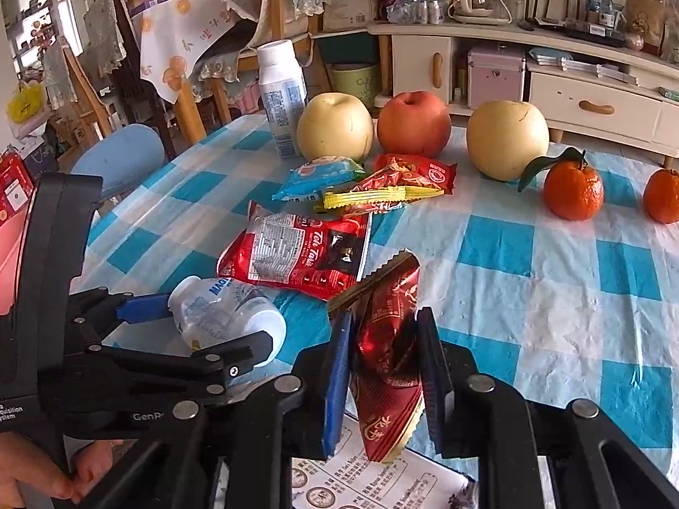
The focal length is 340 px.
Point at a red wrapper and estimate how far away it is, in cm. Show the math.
Pixel: (313, 257)
Edges: (288, 288), (297, 215)
Size in the image = sqrt((297 - 288)**2 + (288 - 215)**2) = 74 px
Real size ~ 5.4 cm
Distance from the camera = focal length * real size / size in the image = 340 * 5.4 / 74 = 24.8 cm
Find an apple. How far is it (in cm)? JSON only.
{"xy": [335, 124], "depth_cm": 31.1}
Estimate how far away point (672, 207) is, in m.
0.23
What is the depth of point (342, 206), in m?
0.21
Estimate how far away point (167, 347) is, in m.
0.20
